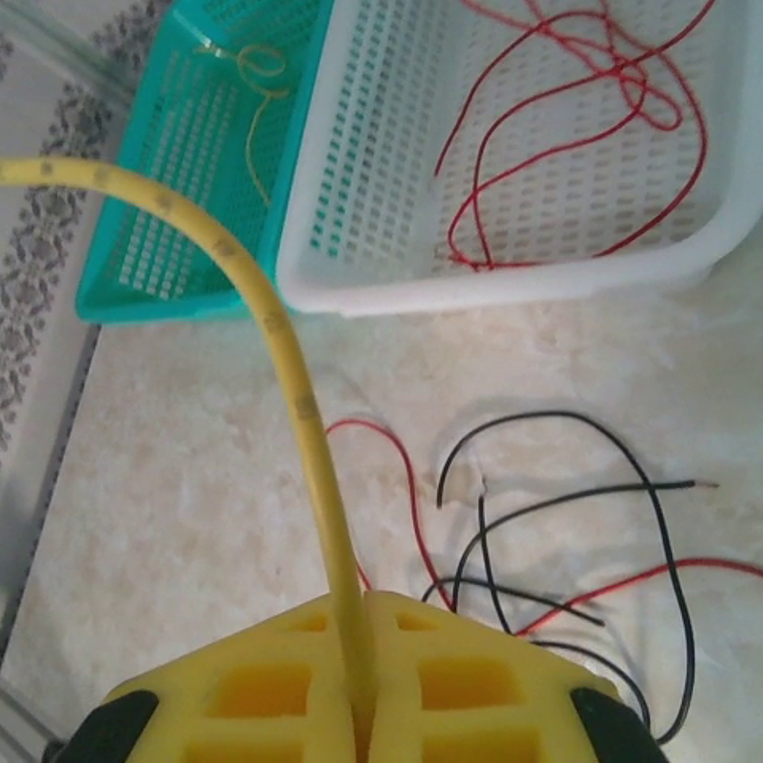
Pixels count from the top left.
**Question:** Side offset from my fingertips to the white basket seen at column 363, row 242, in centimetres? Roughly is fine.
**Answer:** 1 centimetre to the right.

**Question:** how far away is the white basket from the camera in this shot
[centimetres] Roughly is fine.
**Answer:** Around 43 centimetres.

